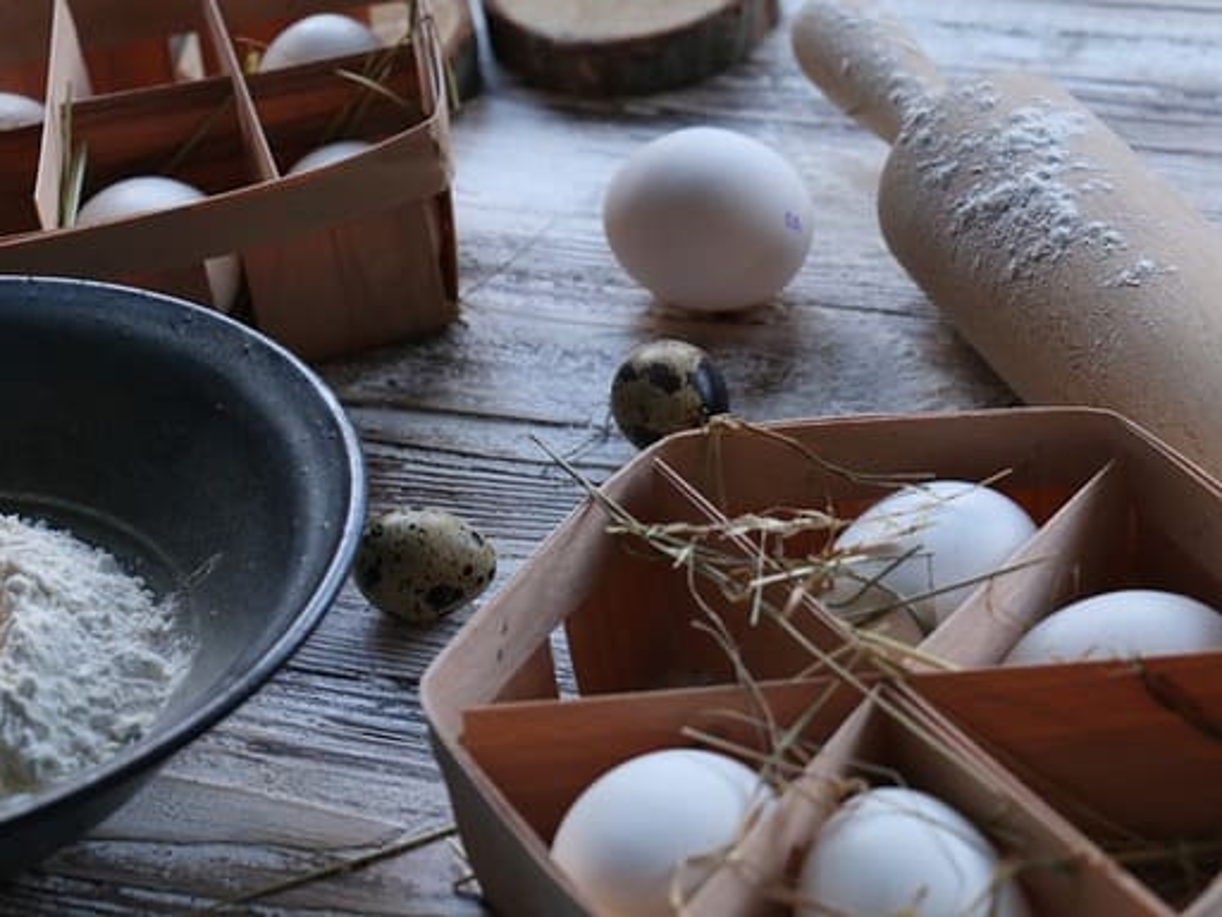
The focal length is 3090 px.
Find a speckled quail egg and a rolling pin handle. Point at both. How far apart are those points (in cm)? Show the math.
Speckled quail egg: at (423, 564), depth ≈ 80.7 cm
Rolling pin handle: at (865, 60), depth ≈ 97.1 cm
Difference across the image ≈ 20.2 cm
Depth difference = 97.1 − 80.7 = 16.4 cm
Distance = √(difference across the image² + depth difference²) = √(20.2² + 16.4²) = 26.0 cm
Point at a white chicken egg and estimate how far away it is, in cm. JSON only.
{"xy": [924, 555], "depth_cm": 73.1}
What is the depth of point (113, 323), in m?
0.81
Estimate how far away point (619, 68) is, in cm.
105.9
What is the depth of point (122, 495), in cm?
82.0
